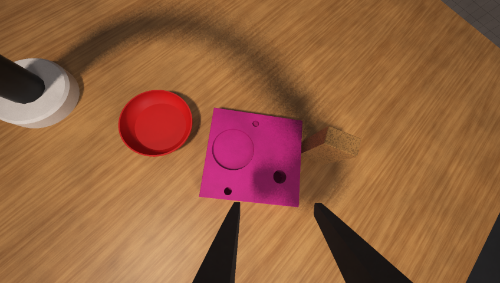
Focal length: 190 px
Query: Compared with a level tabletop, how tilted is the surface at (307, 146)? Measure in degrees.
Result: 90°
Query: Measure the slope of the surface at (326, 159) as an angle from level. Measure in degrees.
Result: 90°
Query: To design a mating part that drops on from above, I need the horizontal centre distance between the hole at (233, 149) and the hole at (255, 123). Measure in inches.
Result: 2 inches
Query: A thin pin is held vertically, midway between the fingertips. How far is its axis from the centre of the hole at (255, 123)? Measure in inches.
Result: 4 inches
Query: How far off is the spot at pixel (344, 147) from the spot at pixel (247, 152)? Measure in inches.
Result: 4 inches
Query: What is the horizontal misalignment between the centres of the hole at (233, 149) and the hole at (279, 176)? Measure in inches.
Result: 3 inches
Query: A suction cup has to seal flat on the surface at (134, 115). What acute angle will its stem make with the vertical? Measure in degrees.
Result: 46°
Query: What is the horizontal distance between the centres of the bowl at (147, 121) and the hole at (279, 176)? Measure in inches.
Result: 7 inches
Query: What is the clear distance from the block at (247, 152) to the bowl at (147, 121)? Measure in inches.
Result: 1 inch
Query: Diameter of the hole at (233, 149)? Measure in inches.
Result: 2 inches
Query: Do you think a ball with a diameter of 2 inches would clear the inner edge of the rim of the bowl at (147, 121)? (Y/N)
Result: Y
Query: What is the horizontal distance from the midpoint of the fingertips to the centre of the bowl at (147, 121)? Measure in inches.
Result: 7 inches
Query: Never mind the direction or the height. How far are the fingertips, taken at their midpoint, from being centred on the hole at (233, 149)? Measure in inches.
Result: 3 inches
